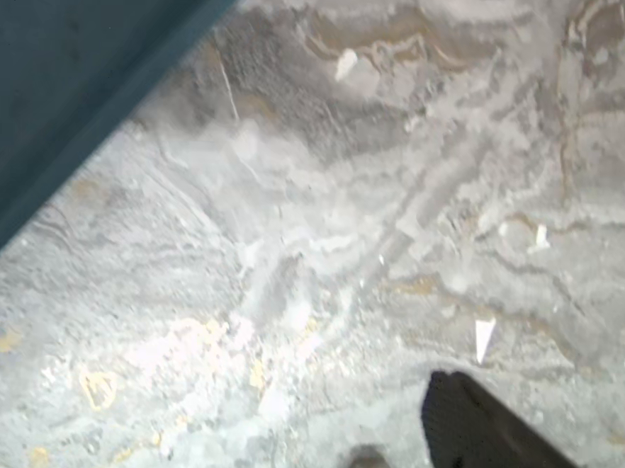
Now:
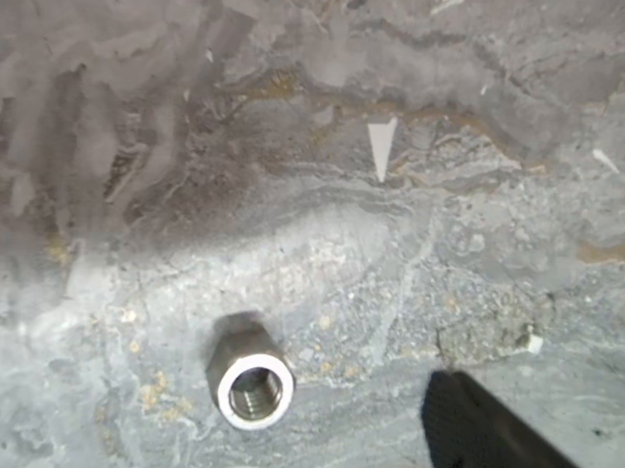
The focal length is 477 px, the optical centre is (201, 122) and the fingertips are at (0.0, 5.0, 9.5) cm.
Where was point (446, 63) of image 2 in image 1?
[533, 286]
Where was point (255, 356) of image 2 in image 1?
out of view
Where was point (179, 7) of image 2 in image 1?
[368, 224]
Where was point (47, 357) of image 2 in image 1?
[234, 456]
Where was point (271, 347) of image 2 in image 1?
out of view
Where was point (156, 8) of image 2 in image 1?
[354, 223]
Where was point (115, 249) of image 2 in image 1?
[295, 383]
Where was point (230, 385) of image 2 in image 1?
out of view
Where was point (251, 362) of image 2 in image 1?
out of view
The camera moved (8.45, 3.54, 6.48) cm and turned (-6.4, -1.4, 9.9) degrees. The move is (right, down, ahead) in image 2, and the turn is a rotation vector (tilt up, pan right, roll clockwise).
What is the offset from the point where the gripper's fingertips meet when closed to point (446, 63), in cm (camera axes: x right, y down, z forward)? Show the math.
In image 1: (533, 286)
Lens distortion: small
Without the rotation = (533, 286) rotated by (6.4, 1.4, -9.9) degrees = (561, 172)
Disparity in x = 561 − 446 = 115 px
Pixels from centre = 561 − 201 = 360 px
Depth = (focal length × move right − pixels from centre × move ahead) ÷ disparity = (477 × 8.45 − 360 × 6.48) ÷ 115 = (4030.65 − 2332.8) ÷ 115 = 1697.85 ÷ 115 = 14.8 cm
Right of the camera = (x − centre x) × depth ÷ focal length = (446 − 201) × 14.8 ÷ 477 = 7.6 cm
Down from the camera = (y − centre y) × depth ÷ focal length = (63 − 122) × 14.8 ÷ 477 = -1.8 cm
Offset = (right, down, depth) − fingertips = (7.6, -1.8, 14.8) − (0.0, 5.0, 9.5) = (7.6, -6.8, 5.3) cm
Between the fingers? no
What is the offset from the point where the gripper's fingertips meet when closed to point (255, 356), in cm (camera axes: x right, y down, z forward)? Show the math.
In image 1: out of view, so can't triangulate
Depth ≈ 14.0 cm
Right of the camera ≈ 1.6 cm
Down from the camera ≈ 6.4 cm
Offset = (right, down, depth) − fingertips = (1.6, 6.4, 14.0) − (0.0, 5.0, 9.5) = (1.6, 1.4, 4.5) cm
Between the fingers? no
